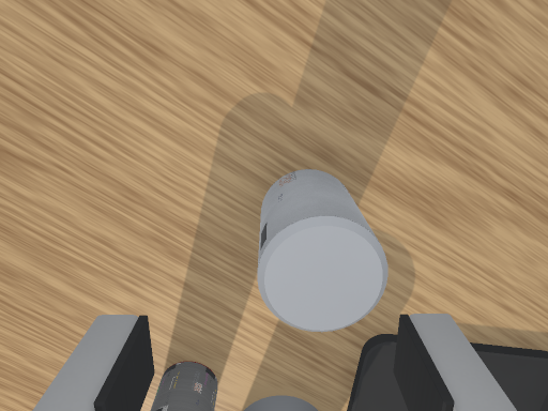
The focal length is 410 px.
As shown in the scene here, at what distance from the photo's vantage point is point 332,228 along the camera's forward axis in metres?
0.217

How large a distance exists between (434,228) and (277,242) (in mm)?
174

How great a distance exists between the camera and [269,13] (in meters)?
0.283

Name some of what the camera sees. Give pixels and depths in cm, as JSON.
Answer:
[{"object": "can", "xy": [317, 254], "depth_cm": 22.2}, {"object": "tray", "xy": [503, 362], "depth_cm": 37.9}]

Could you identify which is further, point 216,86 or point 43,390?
point 43,390

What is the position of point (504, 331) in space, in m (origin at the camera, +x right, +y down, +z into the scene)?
(0.209, 0.114, 0.371)

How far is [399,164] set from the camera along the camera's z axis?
0.319m

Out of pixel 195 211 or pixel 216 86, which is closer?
pixel 216 86

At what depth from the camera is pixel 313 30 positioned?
28.6cm

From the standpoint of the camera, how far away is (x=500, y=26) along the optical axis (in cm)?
28.7

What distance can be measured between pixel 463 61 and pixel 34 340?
42.6 centimetres

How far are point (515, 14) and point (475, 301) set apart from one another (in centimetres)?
23.1

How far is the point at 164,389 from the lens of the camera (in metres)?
0.347

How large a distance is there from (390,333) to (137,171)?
26.0 cm

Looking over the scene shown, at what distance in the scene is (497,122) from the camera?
0.309 m

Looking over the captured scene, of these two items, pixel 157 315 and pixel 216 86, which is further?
pixel 157 315

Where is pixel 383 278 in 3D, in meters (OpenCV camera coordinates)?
(0.061, 0.041, 0.228)

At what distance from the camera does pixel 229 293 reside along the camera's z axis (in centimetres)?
35.5
